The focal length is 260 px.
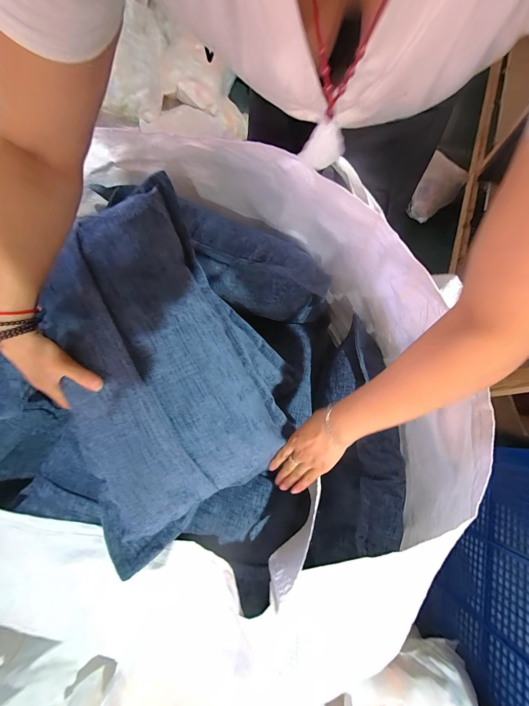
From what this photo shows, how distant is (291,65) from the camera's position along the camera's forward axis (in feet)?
0.63

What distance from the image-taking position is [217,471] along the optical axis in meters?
0.38

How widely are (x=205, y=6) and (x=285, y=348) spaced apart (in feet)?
1.93

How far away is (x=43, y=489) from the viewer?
17.48 inches

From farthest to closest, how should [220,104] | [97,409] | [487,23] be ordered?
1. [220,104]
2. [97,409]
3. [487,23]

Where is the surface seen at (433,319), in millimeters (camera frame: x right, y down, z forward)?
(230, -46, 352)

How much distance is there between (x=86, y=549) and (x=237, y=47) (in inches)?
24.95

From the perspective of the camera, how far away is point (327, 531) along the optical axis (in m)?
0.45

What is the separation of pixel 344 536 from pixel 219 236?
0.58 metres

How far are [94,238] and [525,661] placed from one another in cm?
108.5

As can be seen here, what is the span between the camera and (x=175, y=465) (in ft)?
1.14

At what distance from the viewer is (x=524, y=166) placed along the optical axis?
6.55 inches

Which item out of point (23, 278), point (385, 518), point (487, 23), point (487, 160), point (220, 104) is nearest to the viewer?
point (487, 23)

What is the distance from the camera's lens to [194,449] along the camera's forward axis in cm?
35.1

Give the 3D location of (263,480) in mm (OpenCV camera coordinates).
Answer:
(-1, 260, 529)

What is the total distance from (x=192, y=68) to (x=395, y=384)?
1.77 metres

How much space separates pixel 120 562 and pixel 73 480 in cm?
16.2

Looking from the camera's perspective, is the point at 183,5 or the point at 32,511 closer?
the point at 183,5

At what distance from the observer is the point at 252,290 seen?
51.5 cm

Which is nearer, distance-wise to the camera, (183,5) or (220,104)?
(183,5)

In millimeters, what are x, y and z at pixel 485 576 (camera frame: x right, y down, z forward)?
(546, 553, 639)

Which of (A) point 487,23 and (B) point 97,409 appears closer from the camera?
(A) point 487,23

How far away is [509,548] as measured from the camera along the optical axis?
60.7 centimetres
